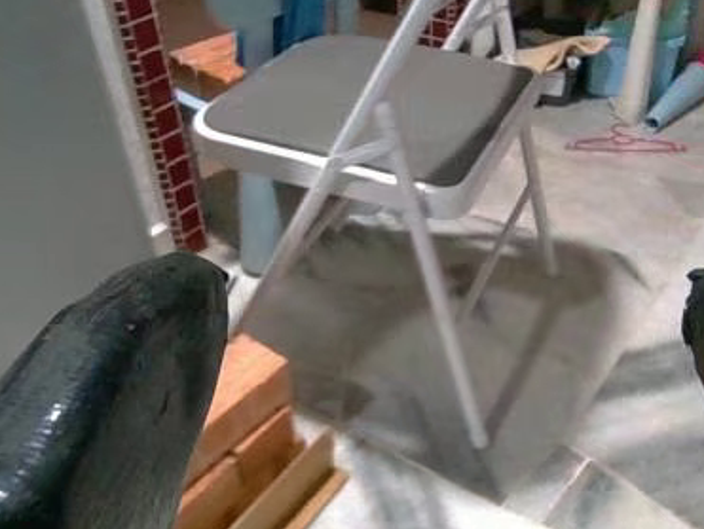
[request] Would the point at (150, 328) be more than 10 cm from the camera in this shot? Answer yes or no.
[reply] No
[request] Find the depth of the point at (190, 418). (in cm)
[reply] ~9.1 cm
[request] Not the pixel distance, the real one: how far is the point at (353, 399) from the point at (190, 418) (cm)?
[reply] ~105.7 cm
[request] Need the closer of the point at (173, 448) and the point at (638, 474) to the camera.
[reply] The point at (173, 448)
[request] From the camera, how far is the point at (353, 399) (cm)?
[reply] ~113.2 cm
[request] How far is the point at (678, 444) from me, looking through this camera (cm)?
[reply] ~102.3 cm
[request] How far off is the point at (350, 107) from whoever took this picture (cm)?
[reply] ~98.2 cm
